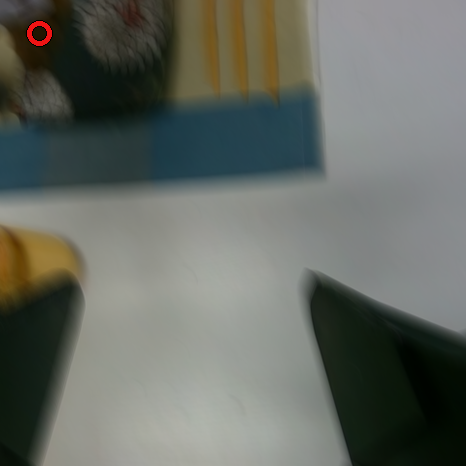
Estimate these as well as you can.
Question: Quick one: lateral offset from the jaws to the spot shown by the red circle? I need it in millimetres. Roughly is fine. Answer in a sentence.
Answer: I'd say 134 millimeters to the left.

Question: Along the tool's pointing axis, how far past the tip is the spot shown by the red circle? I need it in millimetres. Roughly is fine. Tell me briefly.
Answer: 267 millimeters ahead.

